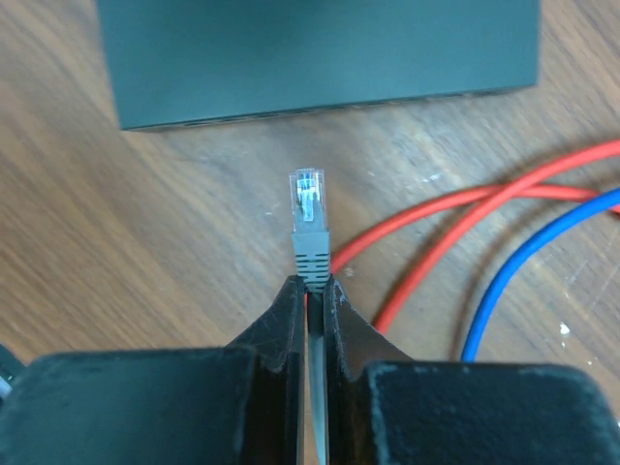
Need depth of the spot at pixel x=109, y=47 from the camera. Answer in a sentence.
The spot at pixel x=109, y=47 sits 14.3 cm from the camera.
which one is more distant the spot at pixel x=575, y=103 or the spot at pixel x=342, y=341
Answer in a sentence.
Comparing the spot at pixel x=575, y=103 with the spot at pixel x=342, y=341, the object at greater depth is the spot at pixel x=575, y=103.
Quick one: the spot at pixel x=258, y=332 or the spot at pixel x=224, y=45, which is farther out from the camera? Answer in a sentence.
Comparing the spot at pixel x=258, y=332 and the spot at pixel x=224, y=45, the more distant object is the spot at pixel x=224, y=45.
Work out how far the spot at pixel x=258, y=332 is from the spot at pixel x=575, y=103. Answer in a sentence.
As the crow flies, the spot at pixel x=258, y=332 to the spot at pixel x=575, y=103 is 16.0 cm.
